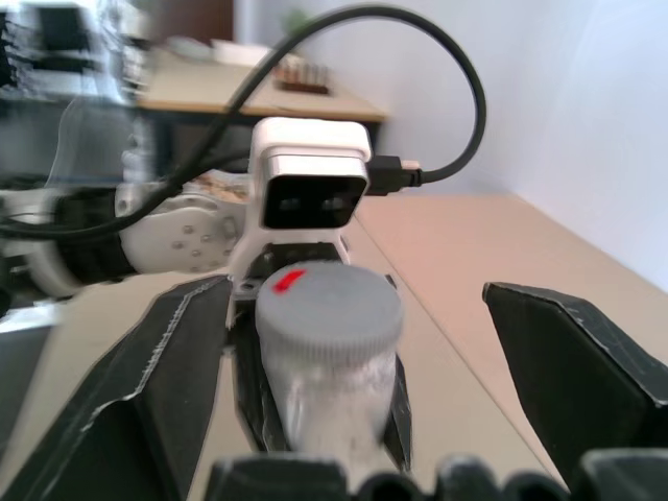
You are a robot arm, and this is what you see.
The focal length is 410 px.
For point (31, 304) versus point (148, 325), closer to the camera is point (148, 325).
For point (333, 224) versus point (361, 358), closer to the camera is point (361, 358).
For point (403, 448) versus point (154, 332), closer to the camera is point (154, 332).
